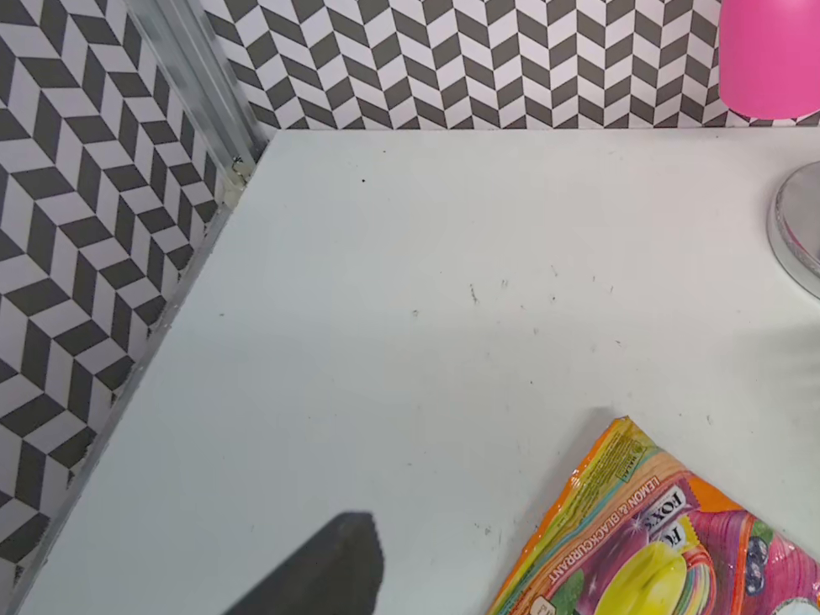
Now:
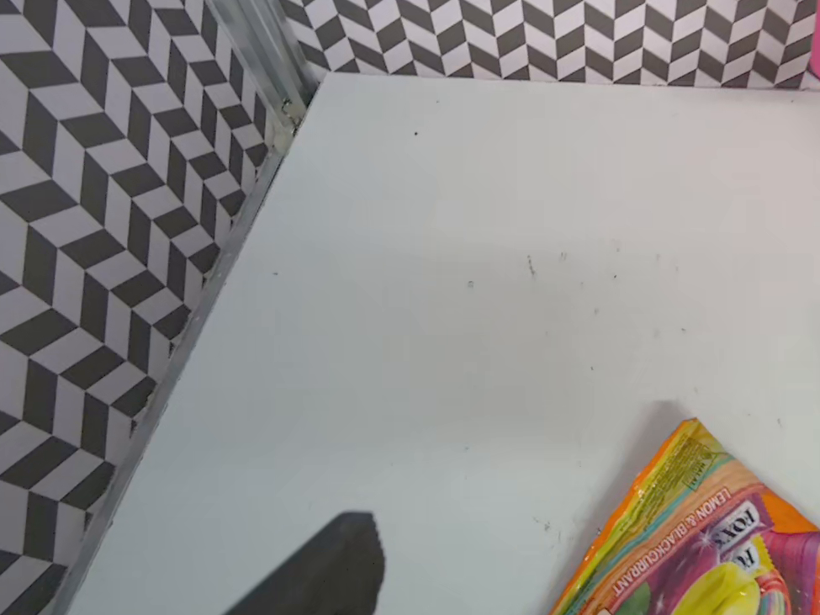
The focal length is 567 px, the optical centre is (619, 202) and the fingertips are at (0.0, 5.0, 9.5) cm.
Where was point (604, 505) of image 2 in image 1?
[541, 505]
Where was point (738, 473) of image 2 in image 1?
[666, 462]
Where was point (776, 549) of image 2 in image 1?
[702, 527]
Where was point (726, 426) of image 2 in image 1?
[656, 424]
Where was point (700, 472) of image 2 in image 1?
[632, 465]
